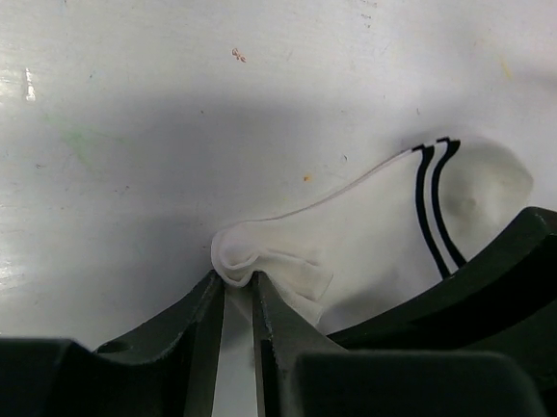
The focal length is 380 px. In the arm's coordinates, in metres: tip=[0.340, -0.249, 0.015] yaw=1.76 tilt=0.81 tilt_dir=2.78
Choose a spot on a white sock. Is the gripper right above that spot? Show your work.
White sock: pixel (347, 257)
Going straight down, the gripper lands at: (232, 275)
Offset right in the picture ≈ 0.063 m
Offset up in the picture ≈ -0.001 m
Picture right, in the arm's axes = (cos(yaw), sin(yaw)) = (cos(1.76), sin(1.76)) = (-0.188, 0.982)
Picture up, in the arm's axes = (-sin(yaw), cos(yaw)) = (-0.982, -0.188)
Move = offset right × picture right + offset up × picture up = 0.063 × (-0.188, 0.982) + (-0.001) × (-0.982, -0.188) = (-0.011, 0.062) m
Goal = tip + move = (0.340, -0.249) + (-0.011, 0.062) = (0.329, -0.187) m
Length of the move = √((-0.011)² + 0.062²) = 0.063 m
Lined up (within 0.02 m)? 0.063 ≥ 0.02, so no
